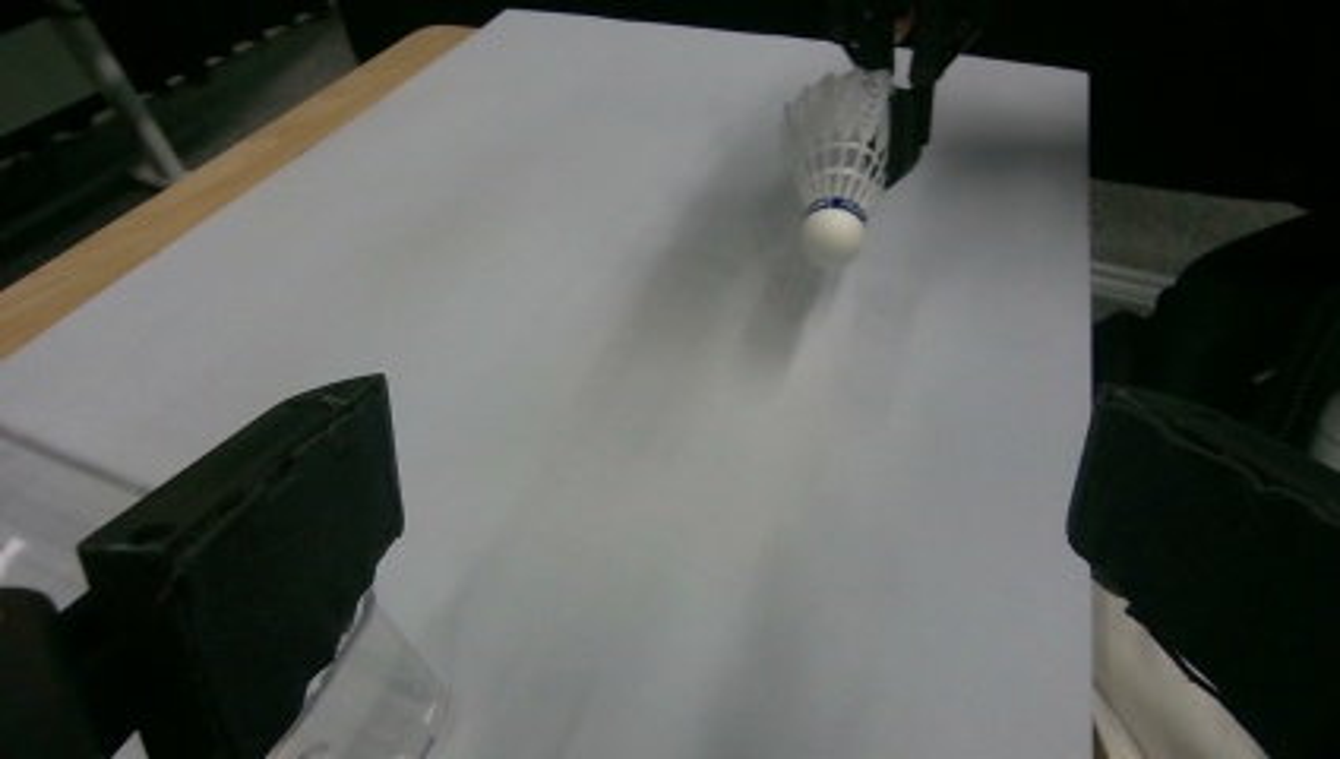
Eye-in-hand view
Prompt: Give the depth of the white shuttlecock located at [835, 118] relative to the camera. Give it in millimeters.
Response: Looks like 292 mm.

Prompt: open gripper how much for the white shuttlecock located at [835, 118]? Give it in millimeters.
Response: Around 38 mm, I'd say.

